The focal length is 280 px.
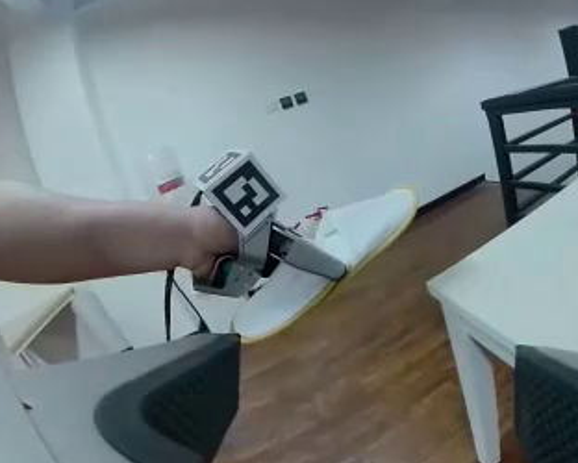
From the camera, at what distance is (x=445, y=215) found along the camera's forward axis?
8.214 ft

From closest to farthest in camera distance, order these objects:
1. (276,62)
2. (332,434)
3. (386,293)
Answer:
1. (332,434)
2. (386,293)
3. (276,62)

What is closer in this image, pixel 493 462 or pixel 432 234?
pixel 493 462

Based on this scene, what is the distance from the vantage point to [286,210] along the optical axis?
2552mm

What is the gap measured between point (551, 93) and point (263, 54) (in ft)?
7.26

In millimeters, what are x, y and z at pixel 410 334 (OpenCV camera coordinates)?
(645, 593, 1415)

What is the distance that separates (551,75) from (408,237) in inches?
139.06

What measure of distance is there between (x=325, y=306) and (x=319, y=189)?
105.4cm

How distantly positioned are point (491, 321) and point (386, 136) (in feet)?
8.30

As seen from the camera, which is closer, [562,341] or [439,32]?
[562,341]

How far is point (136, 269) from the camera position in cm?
31.2

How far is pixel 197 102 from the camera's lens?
2.26 metres

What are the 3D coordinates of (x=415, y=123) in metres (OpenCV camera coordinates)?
(1.246, -1.122, 2.504)

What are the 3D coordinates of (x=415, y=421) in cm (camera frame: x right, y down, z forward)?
(46.5, 80.3, 95.6)

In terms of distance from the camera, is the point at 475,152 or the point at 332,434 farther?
the point at 475,152

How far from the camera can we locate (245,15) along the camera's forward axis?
6.938ft

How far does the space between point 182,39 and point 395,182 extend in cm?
235.3

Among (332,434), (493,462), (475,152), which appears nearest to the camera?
(493,462)

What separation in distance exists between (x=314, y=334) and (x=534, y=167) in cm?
175.5

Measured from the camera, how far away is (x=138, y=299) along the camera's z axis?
2351mm

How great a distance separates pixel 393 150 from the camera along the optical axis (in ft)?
8.37

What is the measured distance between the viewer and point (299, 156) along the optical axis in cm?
246.1

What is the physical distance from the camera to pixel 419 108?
97.39 inches
